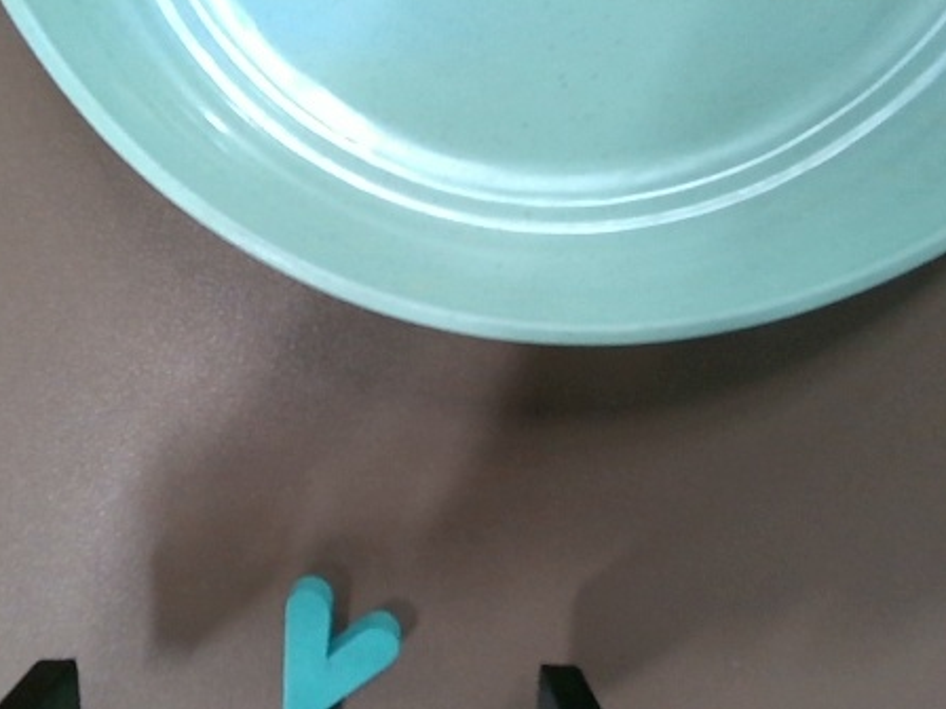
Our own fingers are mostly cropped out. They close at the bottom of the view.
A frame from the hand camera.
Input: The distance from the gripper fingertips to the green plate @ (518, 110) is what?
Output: 11.6 cm
